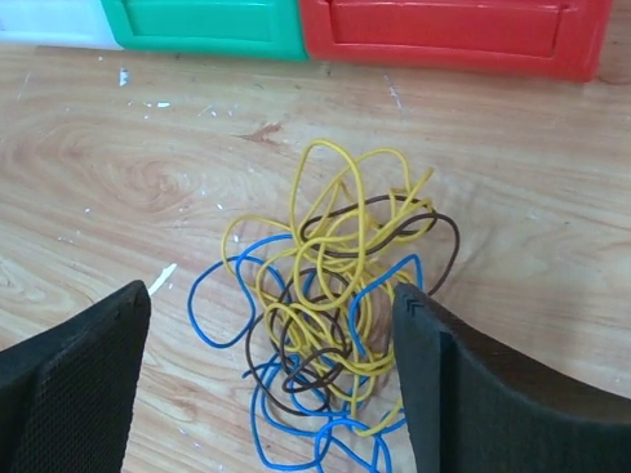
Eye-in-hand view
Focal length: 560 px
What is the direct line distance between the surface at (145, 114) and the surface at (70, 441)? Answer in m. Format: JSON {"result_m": 0.265}
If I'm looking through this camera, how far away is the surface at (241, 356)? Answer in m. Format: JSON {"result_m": 0.270}
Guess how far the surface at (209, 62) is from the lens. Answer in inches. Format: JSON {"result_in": 12.4}
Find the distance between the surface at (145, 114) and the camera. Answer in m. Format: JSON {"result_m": 0.328}
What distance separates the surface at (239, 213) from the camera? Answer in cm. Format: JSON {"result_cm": 28.7}
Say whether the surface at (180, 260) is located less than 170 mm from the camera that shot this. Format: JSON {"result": false}
